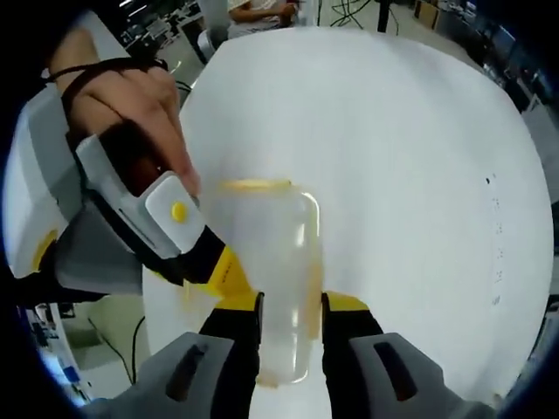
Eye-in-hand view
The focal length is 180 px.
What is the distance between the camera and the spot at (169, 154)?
2.8 in

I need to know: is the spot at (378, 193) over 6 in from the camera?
yes

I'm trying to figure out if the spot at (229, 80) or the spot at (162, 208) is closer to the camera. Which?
the spot at (162, 208)

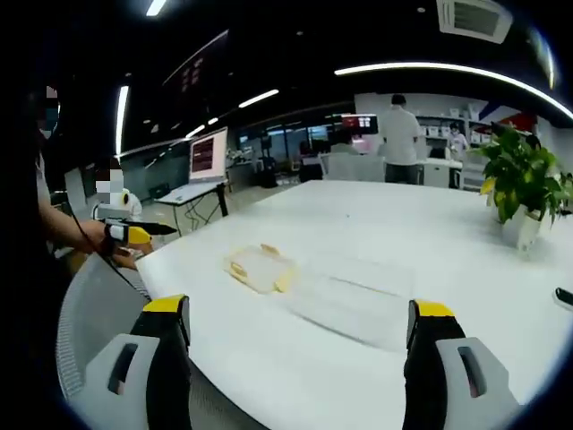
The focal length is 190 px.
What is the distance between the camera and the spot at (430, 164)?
85.6 in

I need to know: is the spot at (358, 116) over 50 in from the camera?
yes

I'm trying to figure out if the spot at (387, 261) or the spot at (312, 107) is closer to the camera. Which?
the spot at (387, 261)

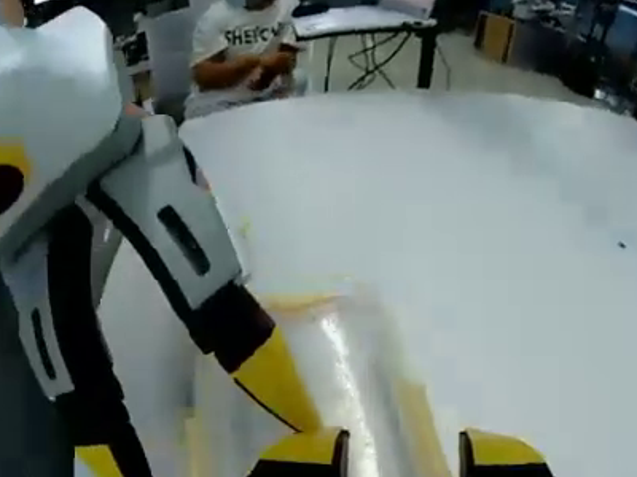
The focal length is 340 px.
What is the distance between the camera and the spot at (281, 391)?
4.1 in

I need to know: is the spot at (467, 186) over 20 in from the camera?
no

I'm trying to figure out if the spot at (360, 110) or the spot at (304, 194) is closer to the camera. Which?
the spot at (304, 194)

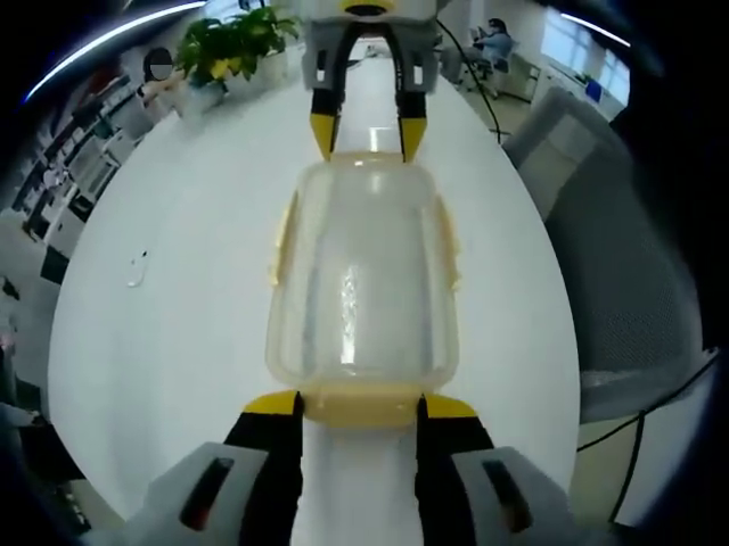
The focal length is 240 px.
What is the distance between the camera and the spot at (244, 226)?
10.5 in

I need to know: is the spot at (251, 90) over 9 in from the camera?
yes

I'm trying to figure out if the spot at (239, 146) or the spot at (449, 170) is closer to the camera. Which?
the spot at (449, 170)

